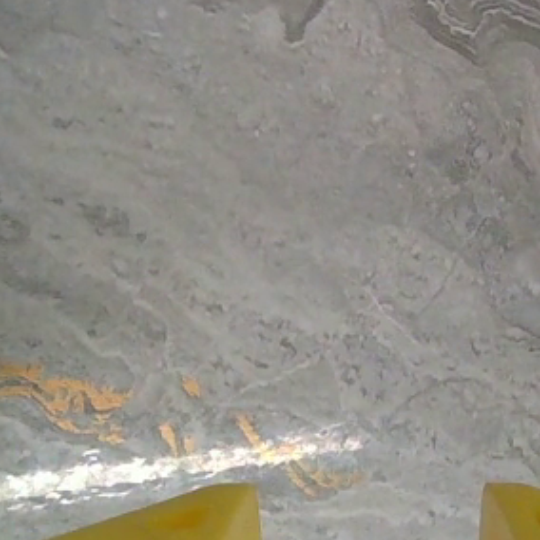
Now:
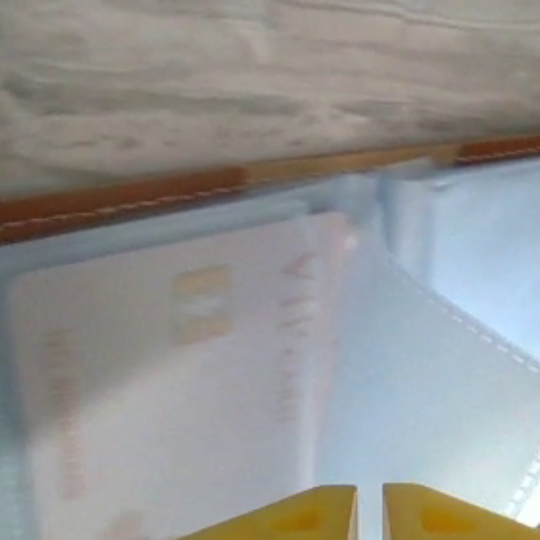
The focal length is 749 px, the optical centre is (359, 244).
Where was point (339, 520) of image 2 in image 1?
on the gripper
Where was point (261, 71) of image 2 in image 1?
out of view
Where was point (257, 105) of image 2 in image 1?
out of view
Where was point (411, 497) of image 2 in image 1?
on the gripper
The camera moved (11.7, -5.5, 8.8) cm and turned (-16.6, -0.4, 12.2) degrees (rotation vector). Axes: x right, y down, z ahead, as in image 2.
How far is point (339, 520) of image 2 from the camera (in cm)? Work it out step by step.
In image 1: it moves with the camera, so can't triangulate
Depth by eye ≈ 7.8 cm
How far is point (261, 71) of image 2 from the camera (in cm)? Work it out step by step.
In image 1: out of view, so can't triangulate
Depth by eye ≈ 11.4 cm
